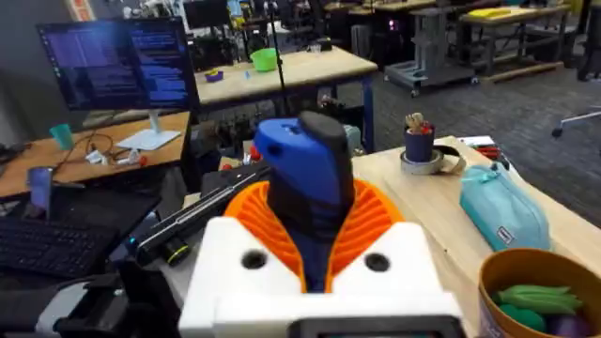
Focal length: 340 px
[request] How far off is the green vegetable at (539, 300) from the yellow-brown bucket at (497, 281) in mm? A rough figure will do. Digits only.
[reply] 52
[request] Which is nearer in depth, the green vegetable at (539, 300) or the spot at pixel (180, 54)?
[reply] green vegetable at (539, 300)
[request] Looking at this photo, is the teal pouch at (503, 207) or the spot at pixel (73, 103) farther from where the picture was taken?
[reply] spot at pixel (73, 103)
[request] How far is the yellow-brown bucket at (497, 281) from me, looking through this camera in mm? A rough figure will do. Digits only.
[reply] 477
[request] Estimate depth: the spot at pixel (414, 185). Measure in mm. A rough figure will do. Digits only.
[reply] 798
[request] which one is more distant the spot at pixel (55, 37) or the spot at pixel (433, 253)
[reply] spot at pixel (55, 37)
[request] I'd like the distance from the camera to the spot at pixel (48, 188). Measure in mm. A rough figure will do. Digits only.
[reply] 872
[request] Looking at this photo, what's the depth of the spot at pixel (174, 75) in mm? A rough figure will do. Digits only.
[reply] 1179
